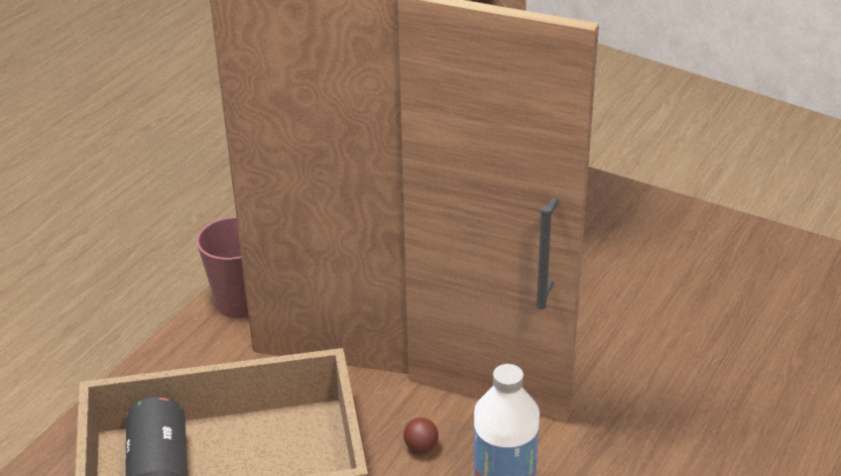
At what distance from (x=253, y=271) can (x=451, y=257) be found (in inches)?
10.04

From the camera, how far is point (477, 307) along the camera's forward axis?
1.471m

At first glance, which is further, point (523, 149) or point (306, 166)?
point (306, 166)

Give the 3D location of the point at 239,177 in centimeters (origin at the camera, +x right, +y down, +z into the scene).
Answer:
(-20.3, -6.8, 146.8)

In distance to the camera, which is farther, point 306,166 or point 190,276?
point 190,276

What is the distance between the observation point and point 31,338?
303.8 centimetres

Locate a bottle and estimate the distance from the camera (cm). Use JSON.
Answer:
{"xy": [506, 427], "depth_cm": 133.6}

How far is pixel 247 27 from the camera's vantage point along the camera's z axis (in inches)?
53.12

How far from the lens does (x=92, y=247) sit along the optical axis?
331.7cm

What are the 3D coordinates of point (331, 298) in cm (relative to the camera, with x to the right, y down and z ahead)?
(-10.5, 7.2, 154.6)

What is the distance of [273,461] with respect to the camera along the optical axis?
1.475m

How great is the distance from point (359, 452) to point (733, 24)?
2748mm

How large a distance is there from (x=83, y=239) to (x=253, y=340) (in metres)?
1.852

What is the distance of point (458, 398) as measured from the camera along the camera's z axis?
5.107 ft

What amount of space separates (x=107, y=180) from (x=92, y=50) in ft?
2.511

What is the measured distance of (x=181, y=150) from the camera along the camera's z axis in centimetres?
367.5

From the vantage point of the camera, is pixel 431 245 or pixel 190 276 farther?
pixel 190 276

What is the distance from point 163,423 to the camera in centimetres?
143.5
